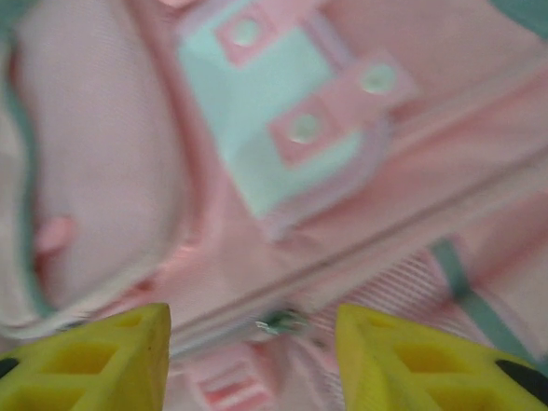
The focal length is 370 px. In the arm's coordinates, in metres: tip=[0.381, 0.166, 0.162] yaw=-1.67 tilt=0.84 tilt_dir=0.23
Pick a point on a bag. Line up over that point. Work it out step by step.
Bag: at (240, 144)
Spot straight below the gripper: (309, 316)
Error right in the picture ≈ -0.019 m
Error up in the picture ≈ 0.068 m
Picture right, in the arm's axes = (cos(yaw), sin(yaw)) = (cos(-1.67), sin(-1.67)) = (-0.099, -0.995)
Picture up, in the arm's axes = (-sin(yaw), cos(yaw)) = (0.995, -0.099)
Move = error right × picture right + error up × picture up = -0.019 × (-0.099, -0.995) + 0.068 × (0.995, -0.099) = (0.070, 0.012) m
Goal = tip + move = (0.381, 0.166) + (0.070, 0.012) = (0.451, 0.178) m
Distance to move = √(0.070² + 0.012²) = 0.071 m
Already lined up (within 0.02 m)? 0.071 ≥ 0.02, so no
